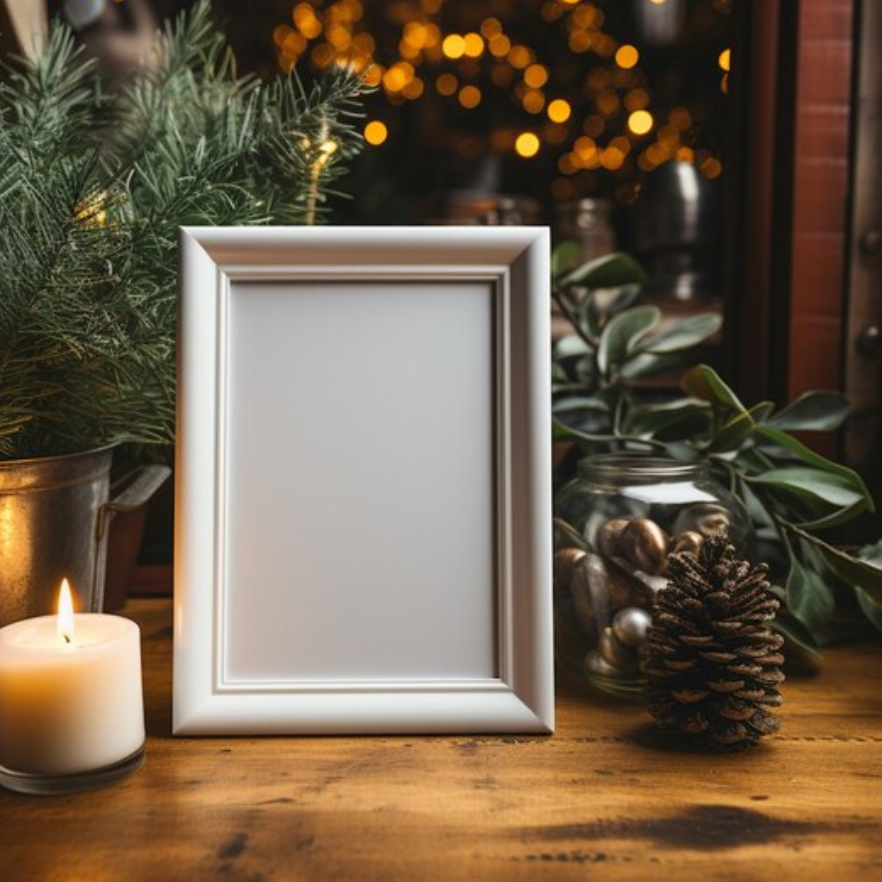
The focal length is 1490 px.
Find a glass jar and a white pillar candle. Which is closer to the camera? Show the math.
Glass jar: at (628, 553), depth ~ 67.4 cm
White pillar candle: at (66, 692), depth ~ 57.1 cm
Comparison: 57.1 < 67.4
Answer: white pillar candle
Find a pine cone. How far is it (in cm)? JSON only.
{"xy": [714, 648], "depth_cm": 61.0}
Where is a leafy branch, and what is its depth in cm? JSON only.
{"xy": [711, 433], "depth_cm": 75.5}
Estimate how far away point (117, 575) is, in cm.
76.2
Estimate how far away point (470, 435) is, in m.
0.63
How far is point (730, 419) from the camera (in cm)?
75.8
